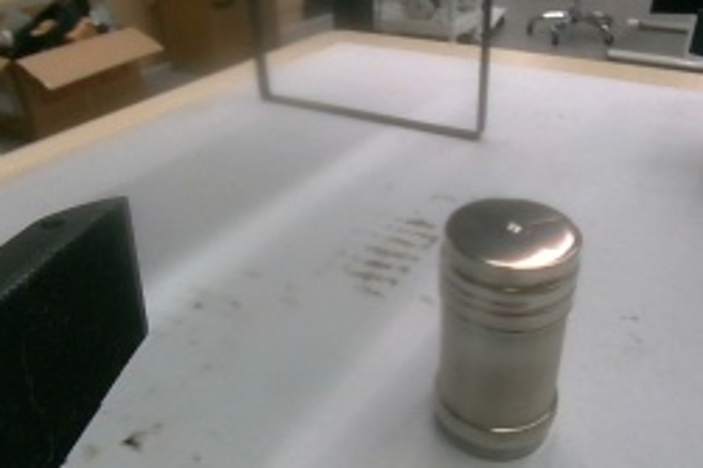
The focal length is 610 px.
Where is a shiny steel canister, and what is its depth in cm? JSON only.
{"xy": [513, 242], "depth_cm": 17.4}
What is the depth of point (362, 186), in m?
0.377
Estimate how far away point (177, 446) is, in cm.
20.9
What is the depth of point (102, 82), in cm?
228.6
